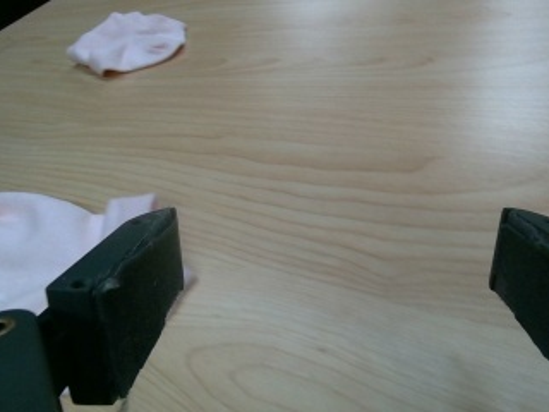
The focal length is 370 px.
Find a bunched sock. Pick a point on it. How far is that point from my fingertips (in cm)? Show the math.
Where the fingertips would meet: at (335, 227), depth: about 11.2 cm
Bunched sock: at (127, 42), depth: about 35.2 cm
Ahead = object depth - fingertip depth = 35.2 - 11.2 = 24.0 cm
Right of the fingertips: about -17.9 cm
Down from the fingertips: about -16.2 cm
Distance = sqrt(ahead^2 + right^2 + down^2) = sqrt(24.0^2 + (-17.9)^2 + (-16.2)^2) = 34.0 cm
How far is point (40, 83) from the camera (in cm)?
36.7
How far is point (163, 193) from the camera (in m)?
0.219
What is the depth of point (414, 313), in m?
0.144
